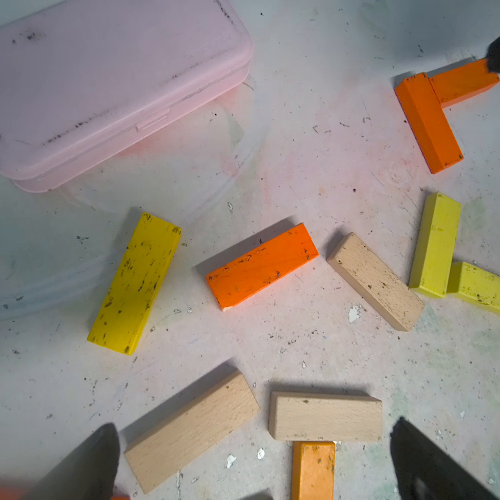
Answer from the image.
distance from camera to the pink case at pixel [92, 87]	18.3 centimeters
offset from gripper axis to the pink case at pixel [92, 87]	left by 10.6 centimeters / up by 10.3 centimeters
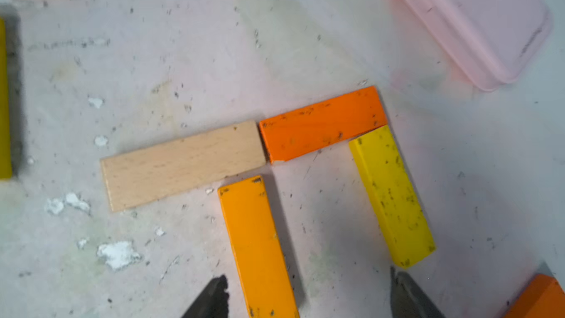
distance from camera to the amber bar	17.1 centimeters
